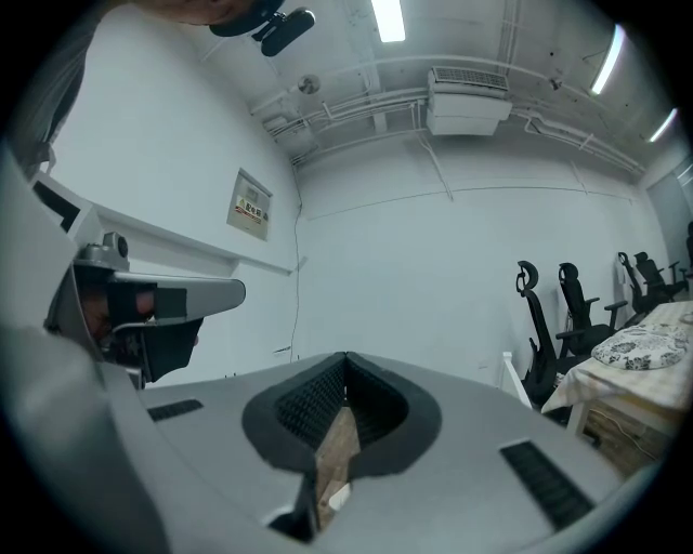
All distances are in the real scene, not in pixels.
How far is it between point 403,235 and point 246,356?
1654 millimetres

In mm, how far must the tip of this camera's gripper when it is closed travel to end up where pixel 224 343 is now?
1263

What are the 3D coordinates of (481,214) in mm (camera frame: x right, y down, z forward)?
(1292, -581, 1259)

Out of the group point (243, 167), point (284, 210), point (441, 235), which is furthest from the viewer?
point (284, 210)

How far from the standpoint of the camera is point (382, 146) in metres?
1.651

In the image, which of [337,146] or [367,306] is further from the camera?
[337,146]

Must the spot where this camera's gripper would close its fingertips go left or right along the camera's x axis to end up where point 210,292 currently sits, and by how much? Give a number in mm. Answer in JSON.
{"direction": "left", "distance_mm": 94}

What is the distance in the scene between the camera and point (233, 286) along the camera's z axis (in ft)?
0.389

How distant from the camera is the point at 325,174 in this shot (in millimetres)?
1818

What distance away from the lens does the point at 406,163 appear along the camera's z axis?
1.547 meters

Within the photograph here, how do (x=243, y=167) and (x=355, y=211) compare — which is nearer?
(x=243, y=167)

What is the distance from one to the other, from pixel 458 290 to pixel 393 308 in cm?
59.7

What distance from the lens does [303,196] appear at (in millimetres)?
1867

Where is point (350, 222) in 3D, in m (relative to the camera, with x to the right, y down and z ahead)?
(0.031, -0.545, 1.641)

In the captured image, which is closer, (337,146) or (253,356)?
(253,356)

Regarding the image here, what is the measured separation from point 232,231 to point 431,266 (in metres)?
1.605

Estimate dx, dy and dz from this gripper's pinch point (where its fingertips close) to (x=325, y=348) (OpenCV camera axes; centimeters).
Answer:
(-20.8, 67.6, 140.6)

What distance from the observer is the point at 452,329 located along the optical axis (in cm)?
121.8

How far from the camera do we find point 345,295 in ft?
5.051

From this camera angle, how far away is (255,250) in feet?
3.843

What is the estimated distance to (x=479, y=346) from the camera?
3.653ft

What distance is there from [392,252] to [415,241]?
0.771 ft

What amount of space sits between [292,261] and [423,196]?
149.6cm

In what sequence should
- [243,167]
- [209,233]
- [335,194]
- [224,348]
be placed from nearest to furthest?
1. [209,233]
2. [224,348]
3. [243,167]
4. [335,194]

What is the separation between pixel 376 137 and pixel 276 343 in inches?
96.42

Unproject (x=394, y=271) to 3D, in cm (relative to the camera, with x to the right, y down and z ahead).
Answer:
(43.0, -3.5, 144.3)

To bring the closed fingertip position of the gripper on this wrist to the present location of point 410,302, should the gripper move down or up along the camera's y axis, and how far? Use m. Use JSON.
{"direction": "down", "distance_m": 0.188}
